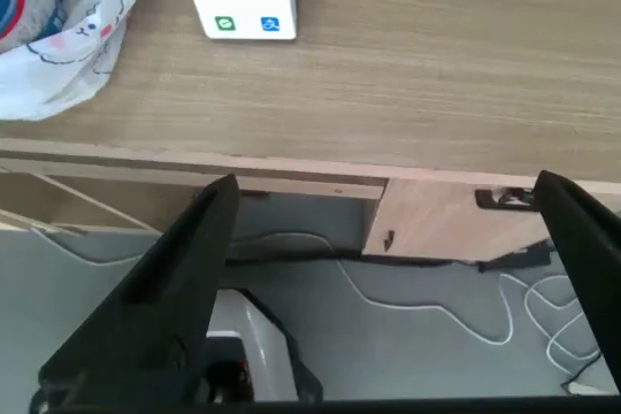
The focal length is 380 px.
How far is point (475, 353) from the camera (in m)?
1.016
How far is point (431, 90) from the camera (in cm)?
39.6
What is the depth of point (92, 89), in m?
0.365
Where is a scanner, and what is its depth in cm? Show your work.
Position in the image: (247, 17)
Edge pixels: (200, 20), (296, 20)
Size in the image = 296 - 200 = 96 px
Actual size: about 9.6 cm
Depth = focal length * actual size / size in the image = 380 * 9.6 / 96 = 38.0 cm
